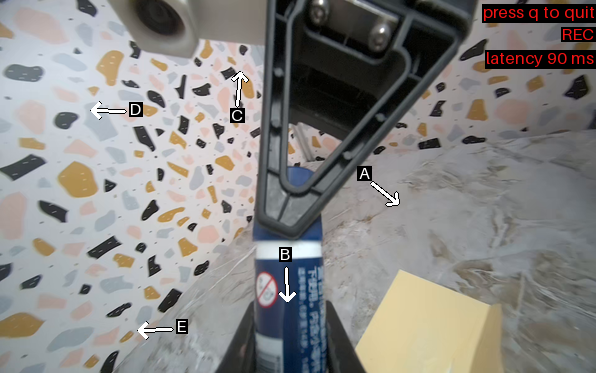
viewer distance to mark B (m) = 0.065
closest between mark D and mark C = mark D
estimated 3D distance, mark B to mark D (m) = 0.588
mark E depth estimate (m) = 0.491
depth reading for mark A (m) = 0.456
